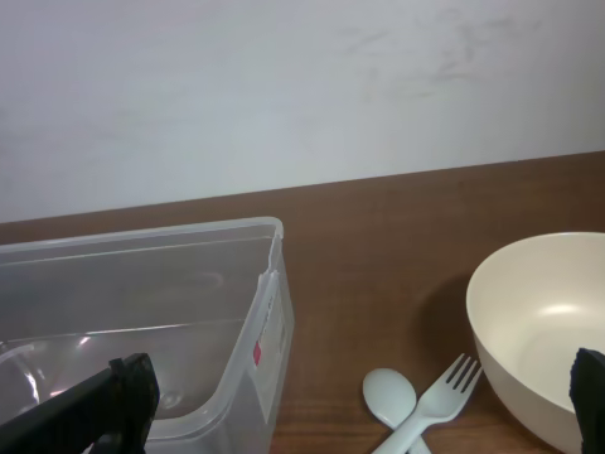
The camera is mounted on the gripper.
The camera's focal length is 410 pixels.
Question: Robot self-check: advance 10 centimeters in gripper direction; still short of the container near (173, 291)?
Options: No | Yes
Answer: Yes

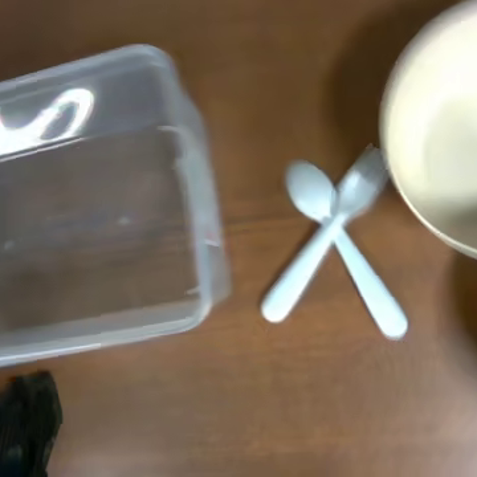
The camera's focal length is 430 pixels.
Question: Robot self-check: advance 40 centimeters in gripper direction; still short of the container near (36, 243)?
Options: Yes | No
Answer: No

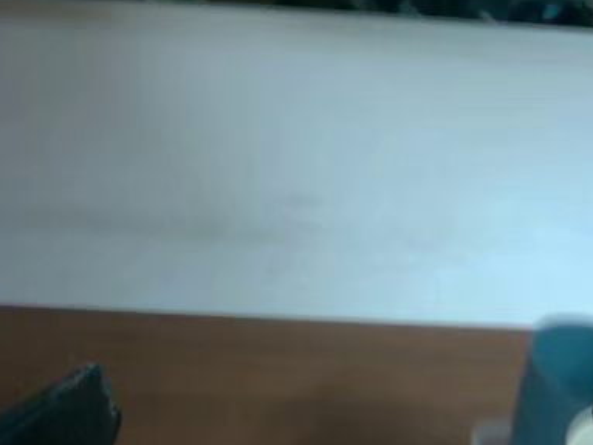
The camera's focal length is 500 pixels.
Question: Robot self-check: advance 40 centimeters in gripper direction; still short of the blue cup?
Options: No | Yes
Answer: No

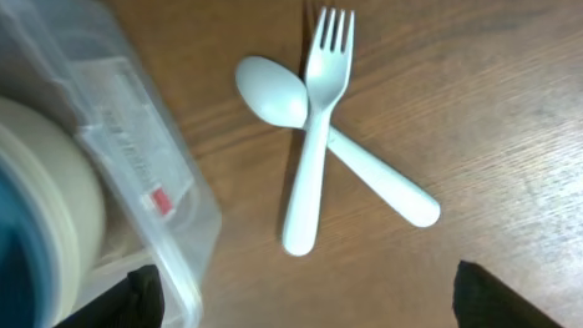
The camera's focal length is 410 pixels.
Question: Robot self-check: advance 4 centimeters in gripper direction; still short of the container near (45, 25)?
Options: Yes | No
Answer: Yes

